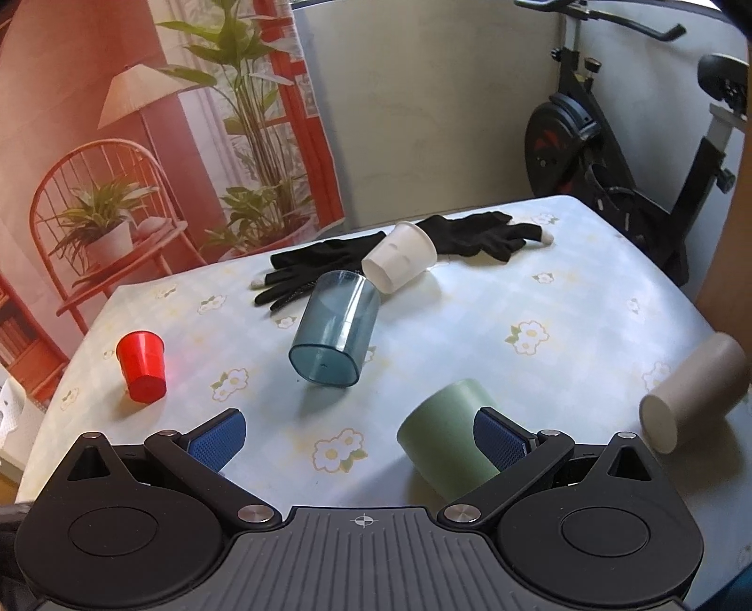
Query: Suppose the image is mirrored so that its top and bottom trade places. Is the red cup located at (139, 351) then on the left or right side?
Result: Left
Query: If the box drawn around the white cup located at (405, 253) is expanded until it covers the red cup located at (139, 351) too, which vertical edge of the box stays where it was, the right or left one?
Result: Right
